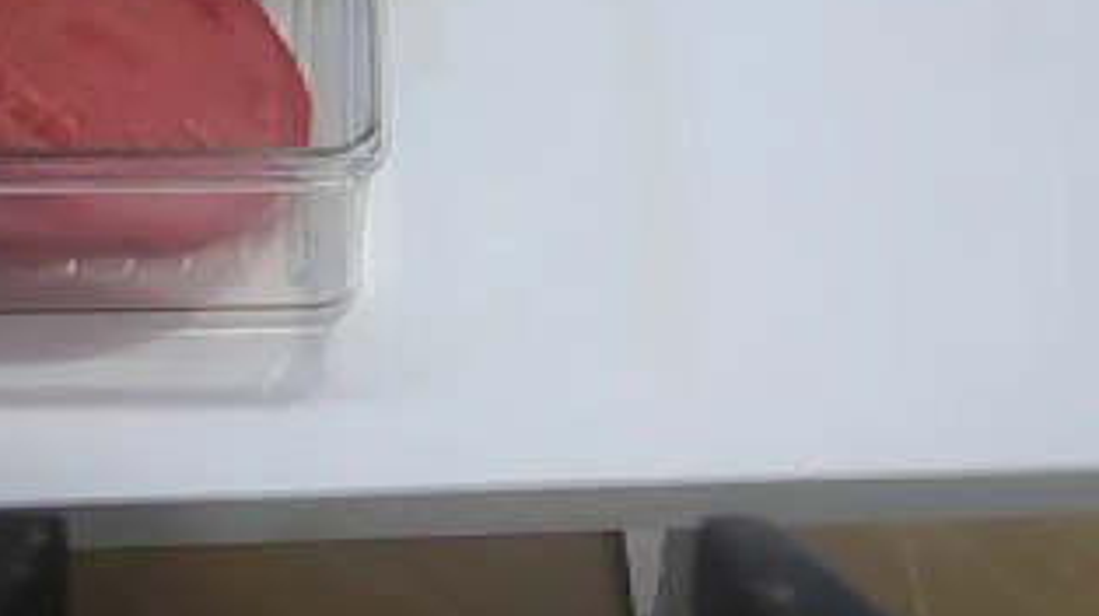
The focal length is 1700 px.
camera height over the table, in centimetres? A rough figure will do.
The camera is at 27 cm.
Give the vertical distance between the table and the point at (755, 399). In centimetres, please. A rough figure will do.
Its height is 0 cm.
